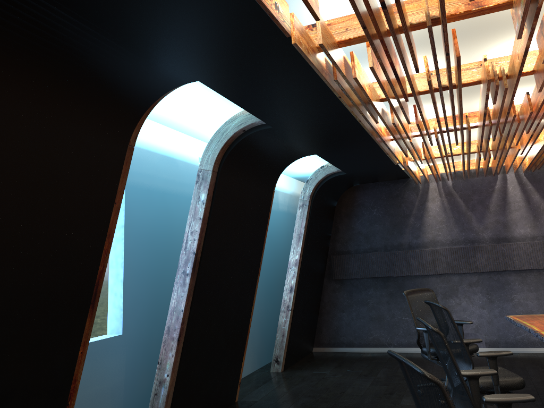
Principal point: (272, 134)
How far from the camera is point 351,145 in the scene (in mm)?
5869

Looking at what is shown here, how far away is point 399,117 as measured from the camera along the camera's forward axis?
4.37m

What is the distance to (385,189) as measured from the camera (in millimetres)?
9032

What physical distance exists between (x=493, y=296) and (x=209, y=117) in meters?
5.79

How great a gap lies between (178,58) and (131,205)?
2836 millimetres

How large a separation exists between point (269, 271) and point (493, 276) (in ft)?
12.9

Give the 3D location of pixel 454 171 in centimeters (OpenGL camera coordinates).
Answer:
(297, -61, -759)

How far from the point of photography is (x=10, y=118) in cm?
271

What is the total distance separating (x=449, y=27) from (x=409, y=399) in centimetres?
437

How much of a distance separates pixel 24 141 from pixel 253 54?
1520 mm

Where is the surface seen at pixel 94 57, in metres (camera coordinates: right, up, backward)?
(-1.12, 0.48, -2.93)

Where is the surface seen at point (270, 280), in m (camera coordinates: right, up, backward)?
(-0.03, -2.75, -8.74)

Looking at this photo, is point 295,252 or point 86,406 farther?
point 295,252

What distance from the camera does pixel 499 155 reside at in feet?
21.8

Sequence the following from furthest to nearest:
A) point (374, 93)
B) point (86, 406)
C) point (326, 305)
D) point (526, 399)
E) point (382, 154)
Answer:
point (326, 305), point (382, 154), point (86, 406), point (374, 93), point (526, 399)

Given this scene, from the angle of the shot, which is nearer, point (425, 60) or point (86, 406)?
point (425, 60)

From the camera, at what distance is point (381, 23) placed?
9.03 feet

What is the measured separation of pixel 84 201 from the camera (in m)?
3.28

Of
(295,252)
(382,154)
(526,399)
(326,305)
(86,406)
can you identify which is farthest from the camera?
(326,305)

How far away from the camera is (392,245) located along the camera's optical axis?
28.7ft

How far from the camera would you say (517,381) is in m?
4.00

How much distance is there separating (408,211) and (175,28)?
7.12m

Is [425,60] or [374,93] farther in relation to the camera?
[374,93]
